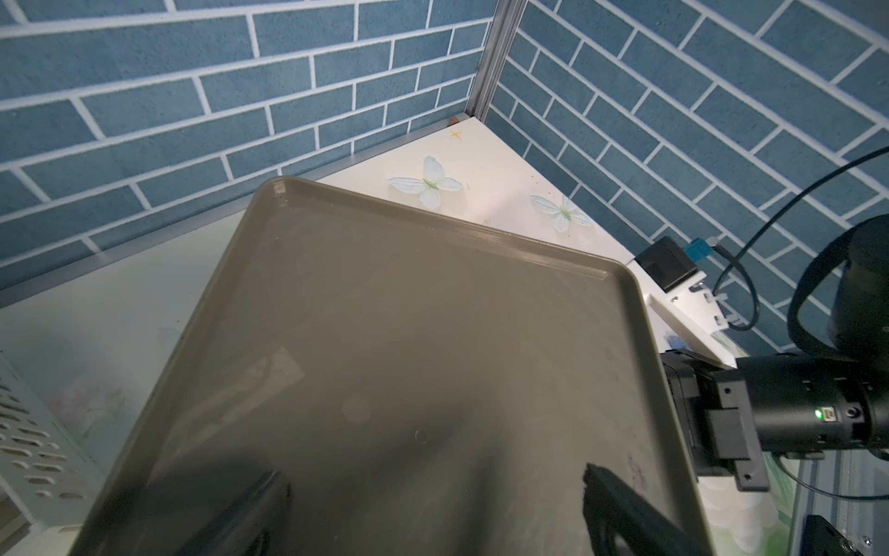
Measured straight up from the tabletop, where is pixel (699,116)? 6.4 inches
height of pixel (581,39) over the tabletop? 5.9 inches
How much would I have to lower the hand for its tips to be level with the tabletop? 8.8 inches
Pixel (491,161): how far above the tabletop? 0.0 inches
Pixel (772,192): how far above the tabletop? 5.7 inches
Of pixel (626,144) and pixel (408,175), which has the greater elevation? Pixel (626,144)
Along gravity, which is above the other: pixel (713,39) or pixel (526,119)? Pixel (713,39)
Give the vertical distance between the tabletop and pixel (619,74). 5.7 inches
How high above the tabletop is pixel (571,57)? 5.0 inches
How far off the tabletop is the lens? 13.0 inches
